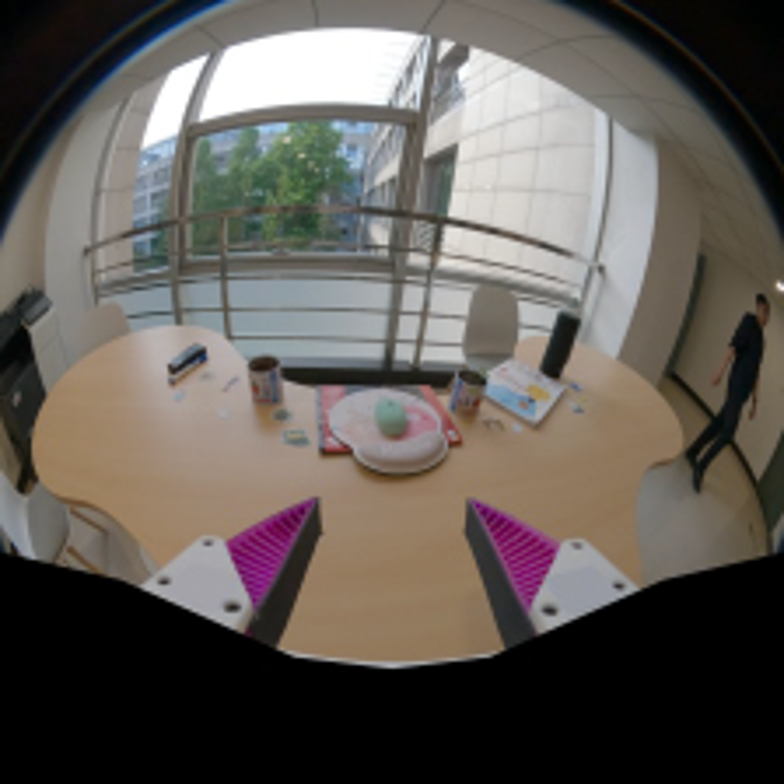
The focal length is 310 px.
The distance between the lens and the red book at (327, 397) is 66.3 centimeters.
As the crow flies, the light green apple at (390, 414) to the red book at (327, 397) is 15.9 centimeters.
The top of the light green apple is 3.5 centimeters above the table.
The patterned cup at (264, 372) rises 8.3 centimeters from the table.
